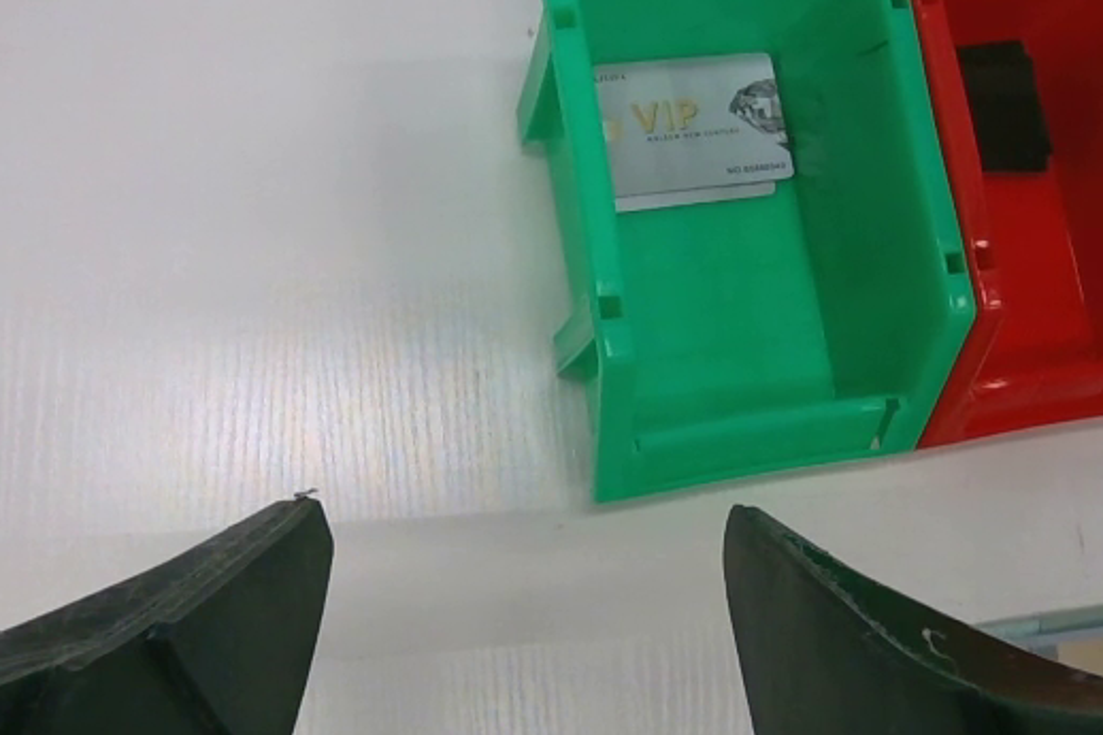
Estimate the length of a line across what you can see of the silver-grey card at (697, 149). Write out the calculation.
Actual size ≈ 5.9 cm
Edges: (687, 57), (703, 201)
Size in pixels = √((703 − 687)² + (201 − 57)²) = 145 px
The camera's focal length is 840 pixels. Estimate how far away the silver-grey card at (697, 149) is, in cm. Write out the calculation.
Distance from the camera = focal length × actual size ÷ size in pixels = 840 × 5.9 ÷ 145 = 34.2 cm
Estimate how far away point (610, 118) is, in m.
0.324
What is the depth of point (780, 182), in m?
0.336
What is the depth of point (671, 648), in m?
0.310
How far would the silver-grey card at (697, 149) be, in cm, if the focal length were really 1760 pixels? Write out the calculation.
Distance from the camera = focal length × actual size ÷ size in pixels = 1760 × 5.9 ÷ 145 = 71.6 cm
